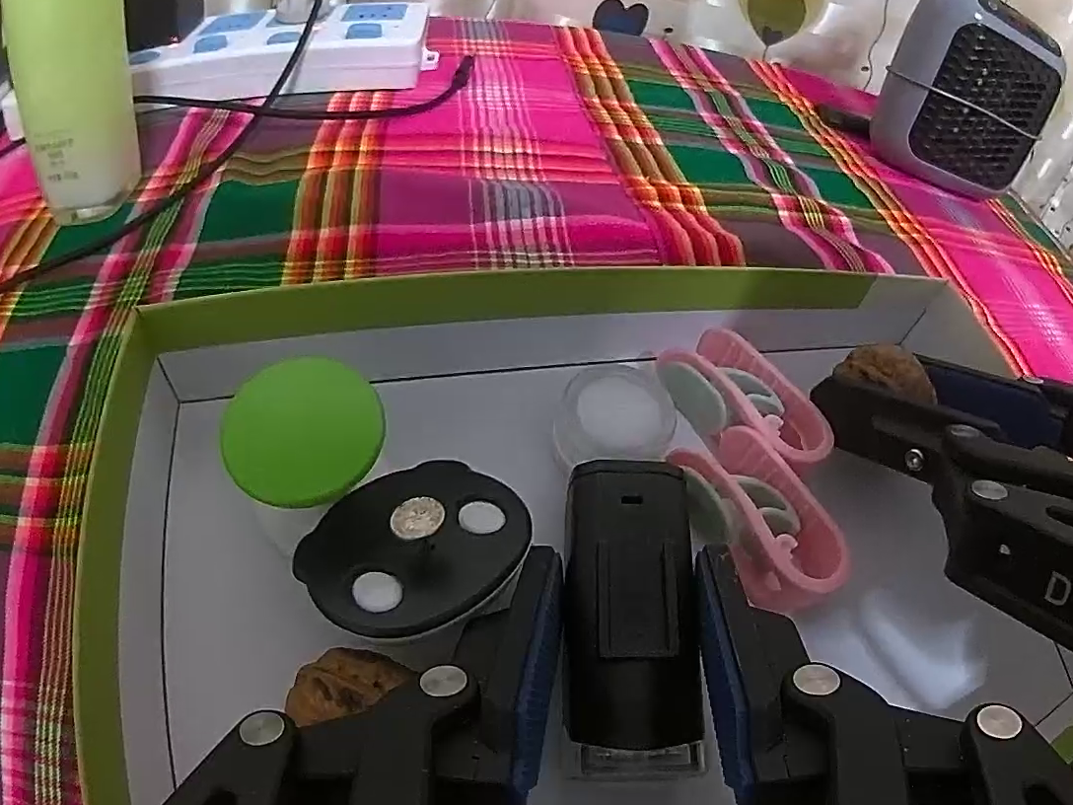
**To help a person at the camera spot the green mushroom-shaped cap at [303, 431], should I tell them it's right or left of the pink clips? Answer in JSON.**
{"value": "left"}

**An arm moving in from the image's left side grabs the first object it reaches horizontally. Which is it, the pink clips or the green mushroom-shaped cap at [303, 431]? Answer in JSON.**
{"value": "the green mushroom-shaped cap"}

